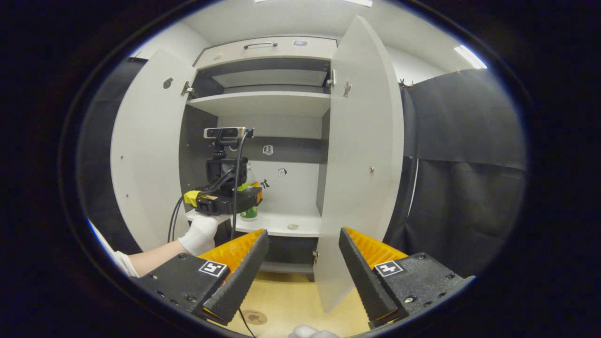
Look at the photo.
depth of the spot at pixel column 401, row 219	35.3 inches
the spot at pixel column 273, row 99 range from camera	15.0 inches
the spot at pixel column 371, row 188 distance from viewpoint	6.3 inches
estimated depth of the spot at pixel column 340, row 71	10.1 inches
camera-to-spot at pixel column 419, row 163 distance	32.0 inches
